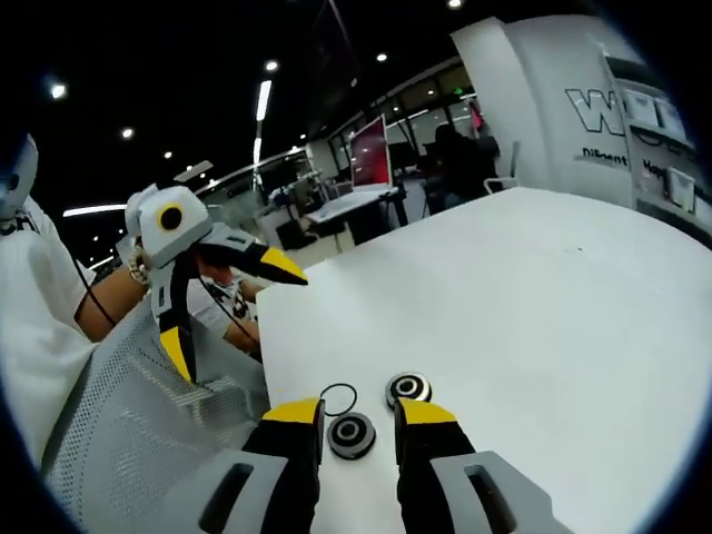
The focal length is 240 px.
1. How far is the surface at (514, 387) from where the picture was taken? Use cm.
17.3
2. Compute the depth of the surface at (372, 369) in camera coordinates. Use cm.
25.3
3. What's the camera's distance to the surface at (422, 278)? Use cm.
39.9
4. Check whether the surface at (365, 309) lies at a greater depth than the surface at (178, 172).
no
5. Could you estimate how far the surface at (344, 414) is from the camera? Use cm.
18.9
6. what is distance of the surface at (524, 339) to the camera
Use cm.
21.5
